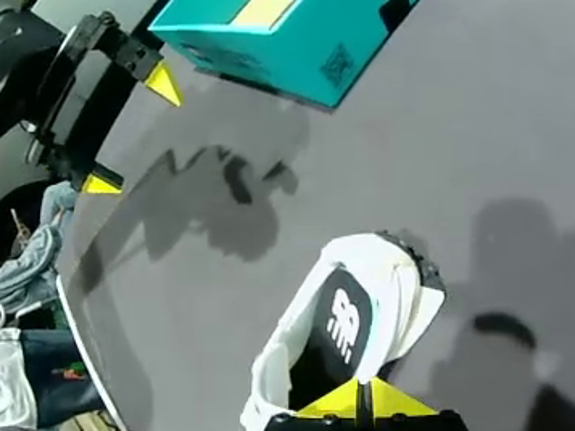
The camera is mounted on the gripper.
I wonder if point (322, 18) is further away from the camera than point (569, 123). Return a boolean.
True

camera to point (171, 2) distance pls
502 millimeters.

is the camera less than 200 millimeters away from point (501, 52)
Return a boolean.
False

Which lies at the greater depth: point (455, 214) or point (152, 31)?
Point (152, 31).

From the camera, how far is point (310, 37)?
312 millimeters.

Say how far point (501, 52) is from point (455, 214).
204 millimeters.

